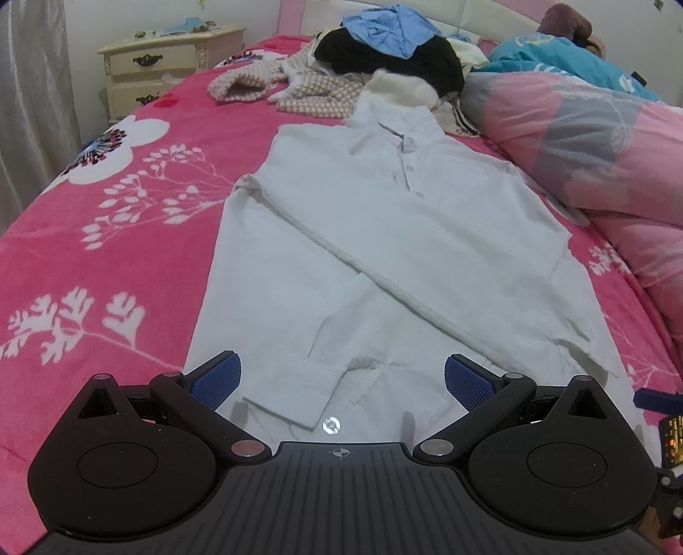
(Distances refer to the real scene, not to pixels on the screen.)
point x=130, y=363–point x=170, y=149 distance:
12.2 inches.
deeper object, point x=170, y=149 vs point x=488, y=307:
Point x=170, y=149.
point x=483, y=98 distance from viewpoint:
21.1 inches.
point x=505, y=157 depth estimate:
21.3 inches.
point x=130, y=363 distance to camera:
7.3 inches.
point x=353, y=88 distance to camera:
21.2 inches.
point x=392, y=78 camera range:
20.2 inches.
d(point x=483, y=98, point x=392, y=78):
7.8 inches.
